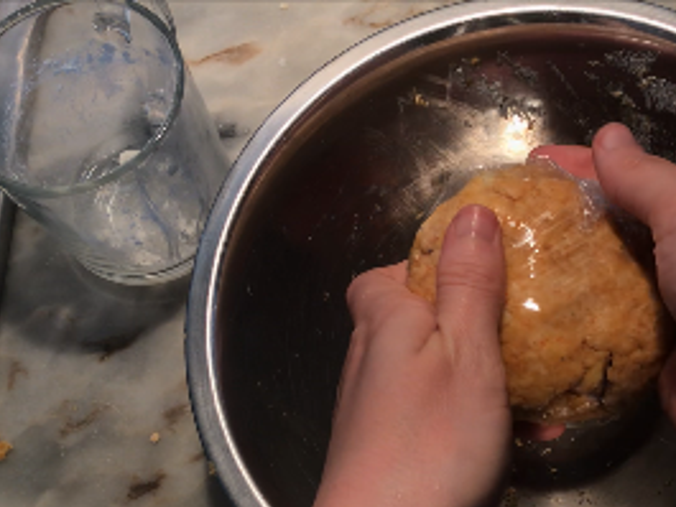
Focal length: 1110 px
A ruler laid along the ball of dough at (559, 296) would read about 99 millimeters.
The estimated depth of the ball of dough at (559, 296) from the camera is 392 millimeters.
